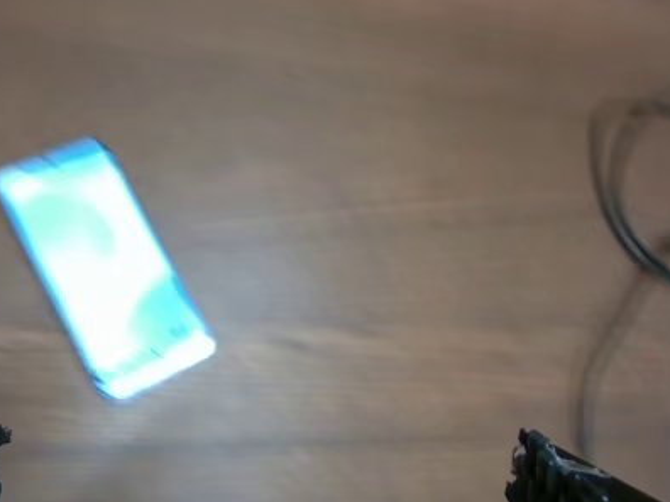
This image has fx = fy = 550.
How wide is the phone @ (120, 301), for grasping purposes? Use a full sentence. The phone @ (120, 301) has a width of 0.075 meters.
How long is the phone @ (120, 301) please? Use a full sentence. The span of the phone @ (120, 301) along its longest direction is 0.165 meters.
What's the distance to the phone @ (120, 301) from the camera position? Use a full sentence. In this image, the depth of the phone @ (120, 301) is roughly 0.348 meters.
